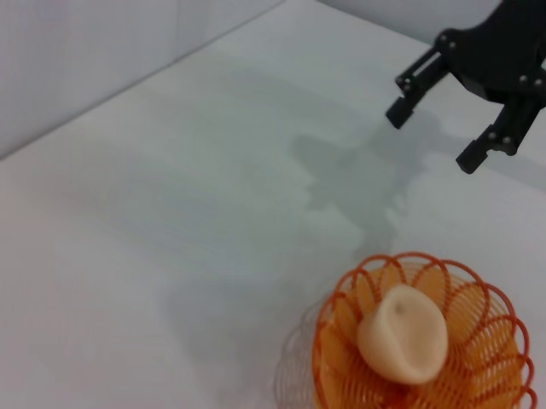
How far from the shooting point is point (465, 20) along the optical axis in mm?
818

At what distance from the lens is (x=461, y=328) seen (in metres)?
0.378

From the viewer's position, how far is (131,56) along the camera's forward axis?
21.74 inches

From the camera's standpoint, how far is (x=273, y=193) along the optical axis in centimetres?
49.0

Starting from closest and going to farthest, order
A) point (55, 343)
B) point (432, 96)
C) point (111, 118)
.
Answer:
point (55, 343), point (111, 118), point (432, 96)

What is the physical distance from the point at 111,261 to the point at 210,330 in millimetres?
94

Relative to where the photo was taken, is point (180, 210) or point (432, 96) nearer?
point (180, 210)

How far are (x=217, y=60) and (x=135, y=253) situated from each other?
1.152 feet

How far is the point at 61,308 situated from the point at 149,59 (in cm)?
33.0

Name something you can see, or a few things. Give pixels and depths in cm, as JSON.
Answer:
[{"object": "basket", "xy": [503, 324], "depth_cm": 36.2}, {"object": "pastry", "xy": [403, 335], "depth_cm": 33.9}]

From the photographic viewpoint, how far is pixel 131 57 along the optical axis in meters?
0.553

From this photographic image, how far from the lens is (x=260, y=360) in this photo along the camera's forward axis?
1.160ft

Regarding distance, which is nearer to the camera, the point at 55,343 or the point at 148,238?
the point at 55,343

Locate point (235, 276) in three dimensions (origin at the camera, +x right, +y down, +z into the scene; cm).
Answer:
(-2.5, 5.4, 40.4)

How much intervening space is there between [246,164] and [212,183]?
49 mm

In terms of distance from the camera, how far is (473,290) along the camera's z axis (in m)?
0.392

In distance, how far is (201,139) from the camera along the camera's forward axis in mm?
534

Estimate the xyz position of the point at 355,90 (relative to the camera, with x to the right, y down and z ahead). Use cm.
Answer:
(11.6, -15.3, 68.5)
